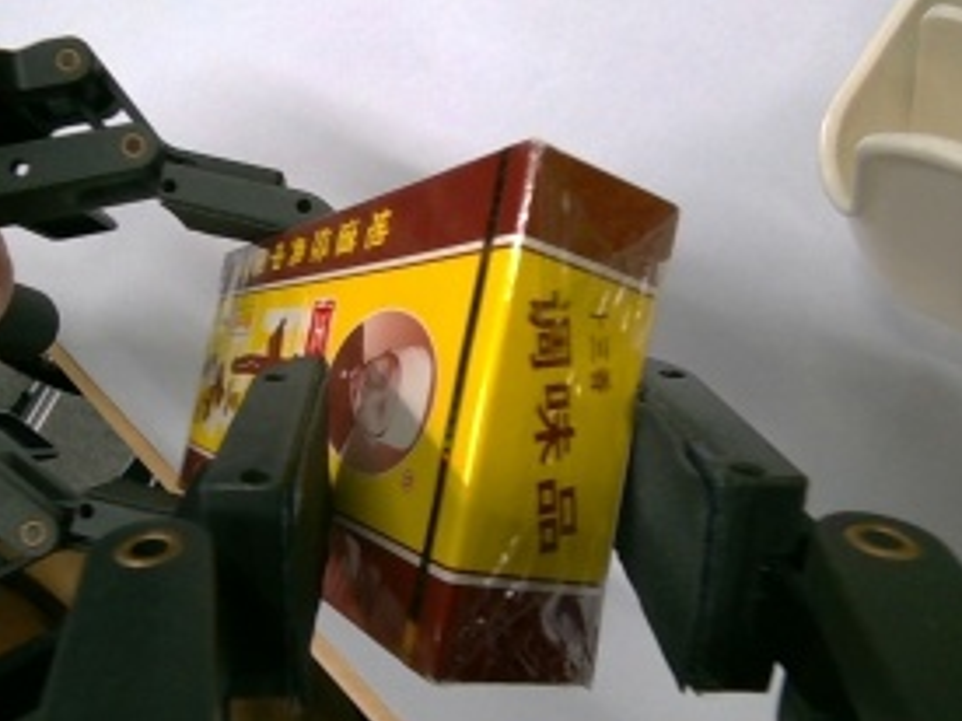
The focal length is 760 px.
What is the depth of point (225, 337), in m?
0.17
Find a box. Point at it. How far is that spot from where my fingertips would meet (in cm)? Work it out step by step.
Where the fingertips would meet: at (461, 405), depth: about 11.2 cm
Box: at (467, 288), depth: about 9.7 cm
Forward = object depth - fingertip depth = 9.7 - 11.2 = -1.5 cm
Right of the fingertips: about 0.0 cm
Down from the fingertips: about -1.6 cm
Total distance = sqrt(forward^2 + right^2 + down^2) = sqrt((-1.5)^2 + 0.0^2 + (-1.6)^2) = 2.2 cm
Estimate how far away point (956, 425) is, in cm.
16.5
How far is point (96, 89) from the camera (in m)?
0.16
